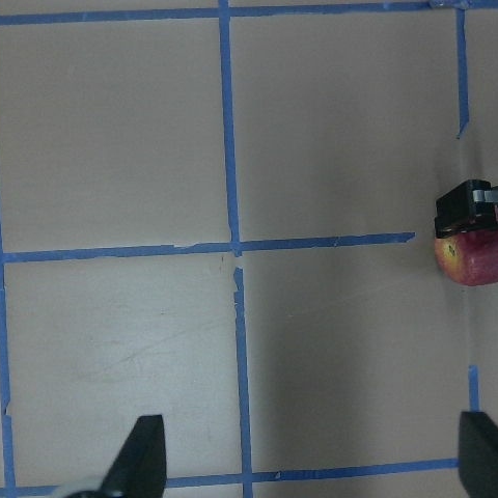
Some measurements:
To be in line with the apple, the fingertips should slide 18 cm to the right.
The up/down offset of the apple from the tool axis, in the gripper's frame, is 2 cm up.
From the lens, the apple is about 44 cm away.
